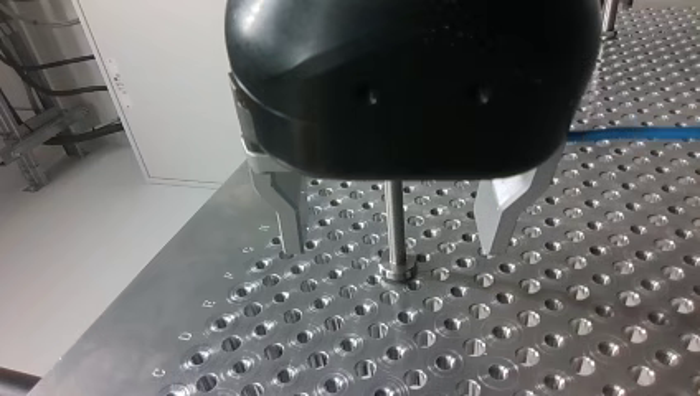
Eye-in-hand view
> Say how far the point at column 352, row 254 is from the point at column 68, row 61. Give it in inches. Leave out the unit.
74.2
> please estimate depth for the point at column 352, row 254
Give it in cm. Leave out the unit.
25.8
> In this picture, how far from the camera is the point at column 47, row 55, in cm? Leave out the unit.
174.8
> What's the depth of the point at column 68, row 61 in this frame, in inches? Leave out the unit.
69.4
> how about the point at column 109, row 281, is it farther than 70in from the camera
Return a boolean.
false
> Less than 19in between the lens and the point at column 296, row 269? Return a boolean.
true
